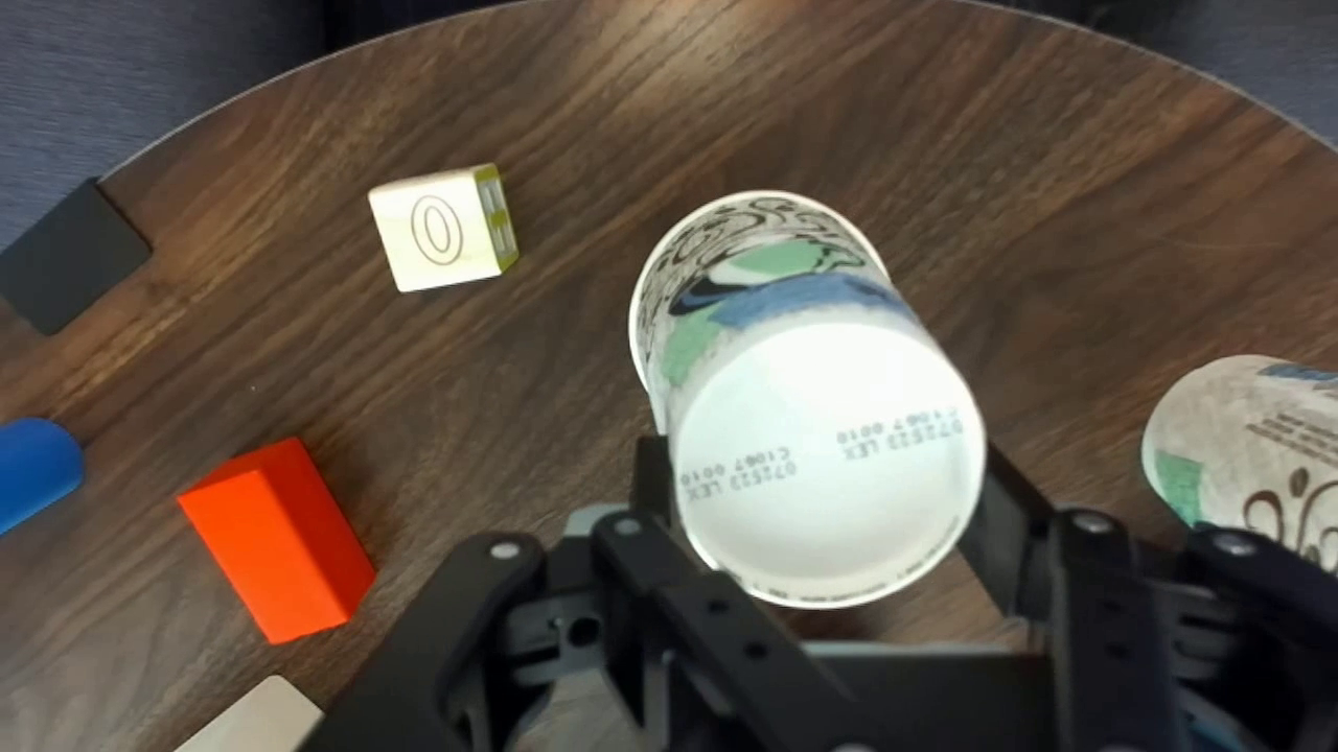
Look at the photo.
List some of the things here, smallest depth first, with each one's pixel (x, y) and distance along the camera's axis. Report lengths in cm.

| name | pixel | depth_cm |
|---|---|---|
| white block | [442, 229] | 21.4 |
| orange block | [268, 517] | 24.2 |
| black block | [84, 247] | 24.3 |
| blue block | [41, 464] | 25.3 |

